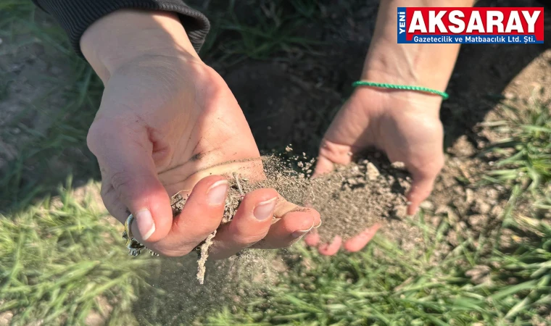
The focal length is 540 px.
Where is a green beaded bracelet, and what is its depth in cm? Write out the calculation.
Pixel: (400, 87)
Edge pixels: (352, 82), (449, 95)
Apparent size = sqrt((449 - 352)^2 + (95 - 82)^2) = 98 px
Actual size ≈ 6.0 cm
Distance = focal length * actual size / apparent size = 540 * 6.0 / 98 = 33.1 cm
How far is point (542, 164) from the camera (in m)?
0.34
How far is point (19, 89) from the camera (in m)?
0.39
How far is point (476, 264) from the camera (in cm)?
33.1
